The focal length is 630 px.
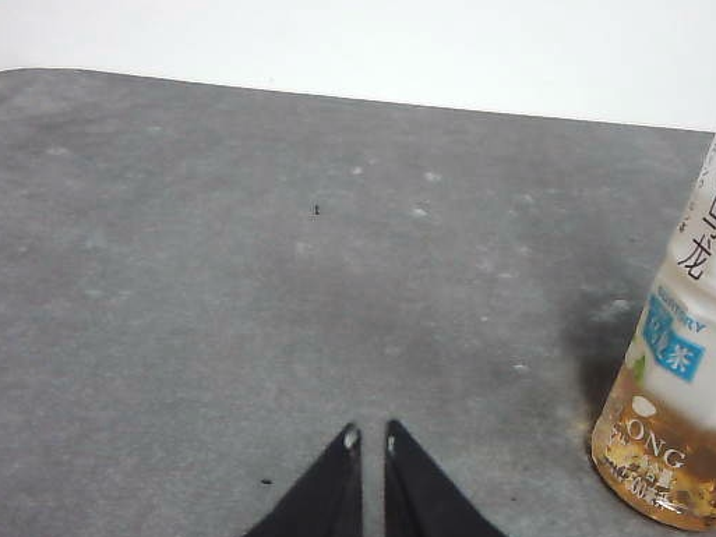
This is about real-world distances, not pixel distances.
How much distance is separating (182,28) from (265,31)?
0.085m

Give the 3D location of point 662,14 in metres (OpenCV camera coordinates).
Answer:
(0.315, -0.263, 0.661)

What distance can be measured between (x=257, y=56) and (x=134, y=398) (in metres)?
0.479

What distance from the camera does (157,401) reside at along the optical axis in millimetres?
291

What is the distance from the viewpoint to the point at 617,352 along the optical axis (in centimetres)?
35.1

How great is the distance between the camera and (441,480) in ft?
0.312

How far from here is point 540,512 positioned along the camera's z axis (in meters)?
0.254

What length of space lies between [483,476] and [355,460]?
182 millimetres

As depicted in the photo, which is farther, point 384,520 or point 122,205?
point 122,205

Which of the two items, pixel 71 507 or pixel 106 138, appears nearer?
pixel 71 507

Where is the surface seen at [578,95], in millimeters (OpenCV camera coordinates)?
(244, -191, 704)

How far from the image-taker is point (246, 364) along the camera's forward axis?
12.49 inches

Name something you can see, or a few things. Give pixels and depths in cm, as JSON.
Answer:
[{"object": "jasmine bottle", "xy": [713, 332], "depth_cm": 21.2}]

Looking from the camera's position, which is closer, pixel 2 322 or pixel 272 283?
pixel 2 322

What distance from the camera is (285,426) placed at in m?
0.284

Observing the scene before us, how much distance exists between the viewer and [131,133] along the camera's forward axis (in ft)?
1.855

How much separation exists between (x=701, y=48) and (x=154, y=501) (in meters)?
0.702

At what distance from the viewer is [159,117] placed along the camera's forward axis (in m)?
0.603
